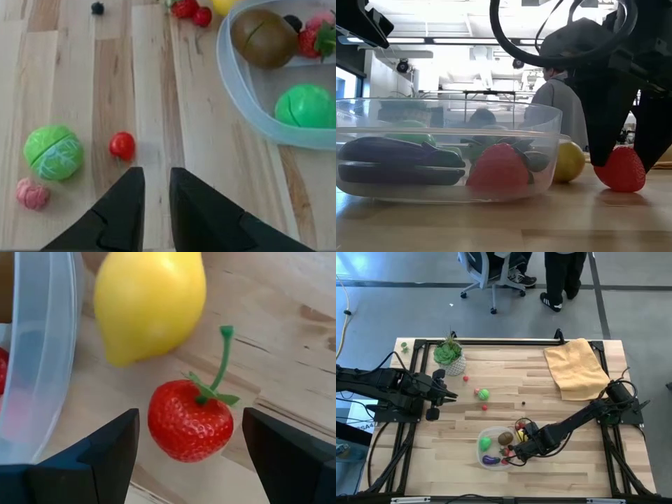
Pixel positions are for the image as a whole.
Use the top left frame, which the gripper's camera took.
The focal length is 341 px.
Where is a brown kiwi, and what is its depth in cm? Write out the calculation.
Position in the image: (263, 37)
Edges: (231, 38), (297, 38)
Size in the image = 297 - 231 = 66 px
Physical size ~ 6.2 cm
Depth = focal length * physical size / size in the image = 341 * 6.2 / 66 = 32.0 cm
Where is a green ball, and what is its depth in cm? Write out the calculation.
Position in the image: (305, 106)
Edges: (306, 84), (306, 127)
Size in the image = 127 - 84 = 43 px
Physical size ~ 3.9 cm
Depth = focal length * physical size / size in the image = 341 * 3.9 / 43 = 30.9 cm
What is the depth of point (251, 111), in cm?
31.4
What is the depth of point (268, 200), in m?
0.293
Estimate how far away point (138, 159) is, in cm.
31.9
